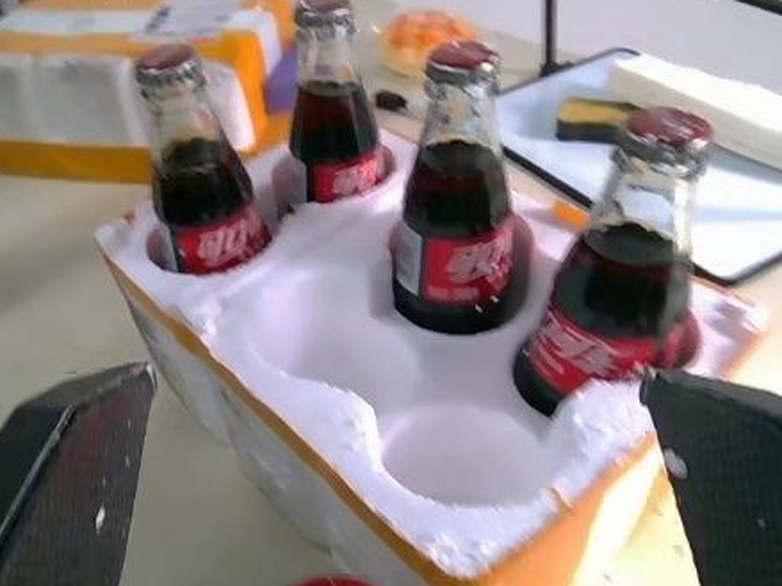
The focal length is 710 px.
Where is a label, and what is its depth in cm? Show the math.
Location: (440, 269)
Endpoints: (394, 263), (512, 261)
Apparent span = sqrt((512 - 394)^2 + (263 - 261)^2) = 118 px
True span: about 4.8 cm
Distance = focal length * true span / apparent span = 710 * 4.8 / 118 = 28.9 cm
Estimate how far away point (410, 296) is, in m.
0.303
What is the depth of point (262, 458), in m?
0.291
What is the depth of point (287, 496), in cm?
29.1
